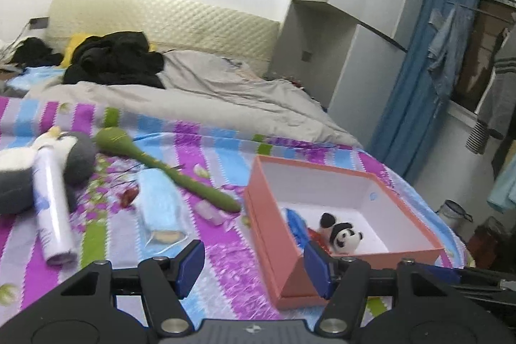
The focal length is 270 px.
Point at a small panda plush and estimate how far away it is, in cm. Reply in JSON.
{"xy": [344, 240], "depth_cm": 50.8}
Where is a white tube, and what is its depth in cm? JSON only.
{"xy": [53, 216], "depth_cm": 33.3}
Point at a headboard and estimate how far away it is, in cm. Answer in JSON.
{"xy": [172, 23], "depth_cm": 165.2}
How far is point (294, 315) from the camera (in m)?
0.38
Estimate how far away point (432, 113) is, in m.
1.93
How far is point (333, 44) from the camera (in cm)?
198.2
